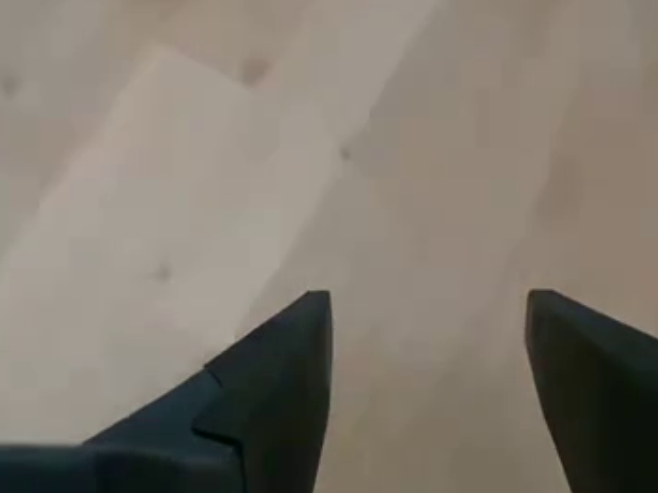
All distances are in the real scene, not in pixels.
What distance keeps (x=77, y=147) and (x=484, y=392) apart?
0.186 meters

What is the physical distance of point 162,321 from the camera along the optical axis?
0.235 m

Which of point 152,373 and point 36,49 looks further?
point 36,49

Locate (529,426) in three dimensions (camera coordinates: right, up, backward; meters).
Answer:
(0.076, -0.068, -0.226)

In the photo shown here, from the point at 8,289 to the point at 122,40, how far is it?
0.360 feet

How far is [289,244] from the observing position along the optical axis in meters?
0.240

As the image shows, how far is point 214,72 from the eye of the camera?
0.834 ft

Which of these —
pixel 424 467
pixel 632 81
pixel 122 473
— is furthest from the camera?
pixel 632 81

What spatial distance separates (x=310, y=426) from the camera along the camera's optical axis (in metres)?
0.088

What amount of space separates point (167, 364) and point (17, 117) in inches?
4.63

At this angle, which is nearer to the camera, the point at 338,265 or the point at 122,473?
the point at 122,473

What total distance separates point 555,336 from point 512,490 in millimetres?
155

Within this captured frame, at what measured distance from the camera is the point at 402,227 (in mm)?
241

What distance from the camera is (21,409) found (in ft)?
0.754

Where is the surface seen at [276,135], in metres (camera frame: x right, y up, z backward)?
(-0.021, 0.045, -0.249)

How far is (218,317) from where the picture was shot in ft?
0.771

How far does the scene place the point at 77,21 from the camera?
0.259m

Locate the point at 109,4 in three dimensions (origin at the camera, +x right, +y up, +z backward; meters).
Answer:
(-0.093, 0.103, -0.260)

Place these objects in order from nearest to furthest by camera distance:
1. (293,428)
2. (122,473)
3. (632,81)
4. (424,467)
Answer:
1. (122,473)
2. (293,428)
3. (424,467)
4. (632,81)

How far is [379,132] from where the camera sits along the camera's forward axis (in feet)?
0.815

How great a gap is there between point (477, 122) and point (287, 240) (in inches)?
3.65

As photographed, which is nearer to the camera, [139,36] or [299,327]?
[299,327]

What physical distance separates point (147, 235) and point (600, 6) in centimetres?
21.9
